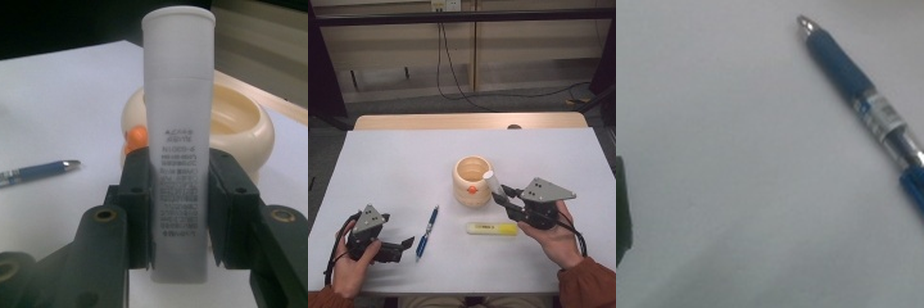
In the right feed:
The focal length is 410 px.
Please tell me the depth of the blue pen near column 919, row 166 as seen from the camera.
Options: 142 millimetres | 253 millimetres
142 millimetres
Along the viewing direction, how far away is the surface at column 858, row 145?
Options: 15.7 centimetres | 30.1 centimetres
15.7 centimetres
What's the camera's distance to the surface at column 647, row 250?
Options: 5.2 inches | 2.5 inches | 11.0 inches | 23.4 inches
5.2 inches
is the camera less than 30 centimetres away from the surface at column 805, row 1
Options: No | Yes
Yes
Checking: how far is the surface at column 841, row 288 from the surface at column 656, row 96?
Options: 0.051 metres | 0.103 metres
0.103 metres
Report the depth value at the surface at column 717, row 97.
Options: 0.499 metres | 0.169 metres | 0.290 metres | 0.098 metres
0.169 metres
